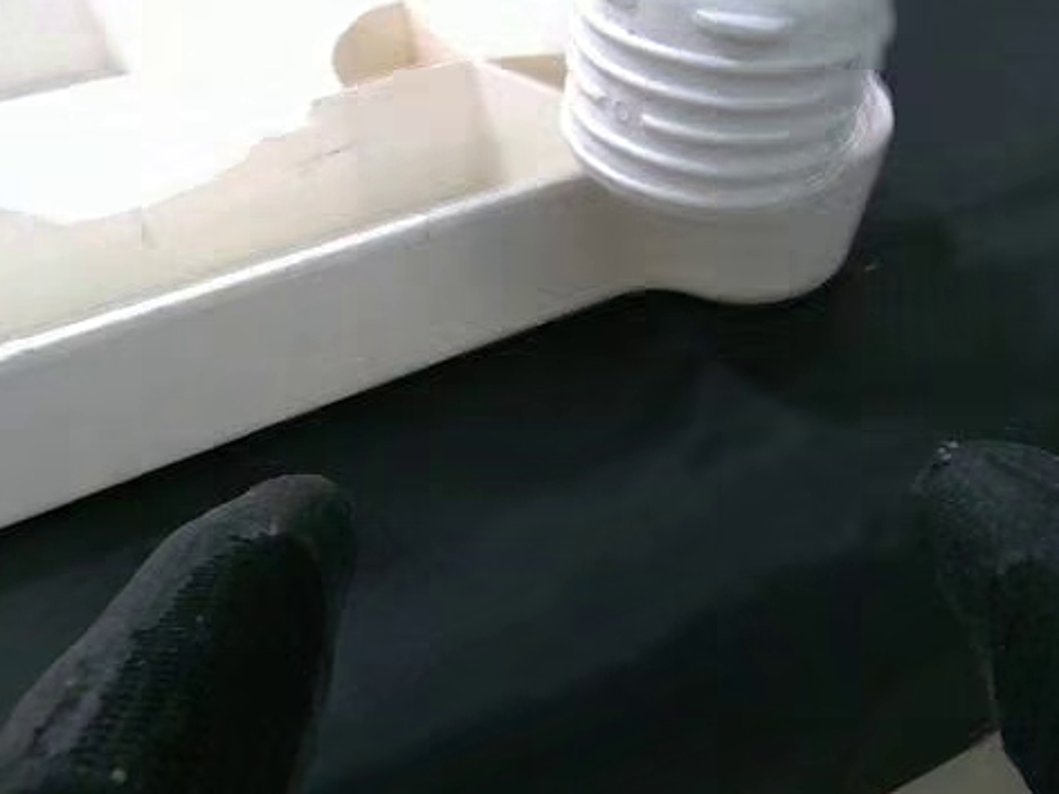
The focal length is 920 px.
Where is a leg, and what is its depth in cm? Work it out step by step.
Position in the image: (734, 43)
Opposite edges: (571, 21), (888, 35)
Size in the image = sqrt((888 - 571)^2 + (35 - 21)^2) = 317 px
Physical size: about 5.4 cm
Depth = focal length * physical size / size in the image = 920 * 5.4 / 317 = 15.7 cm
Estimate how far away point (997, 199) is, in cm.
24.3
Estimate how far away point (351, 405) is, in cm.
19.1
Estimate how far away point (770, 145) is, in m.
0.159
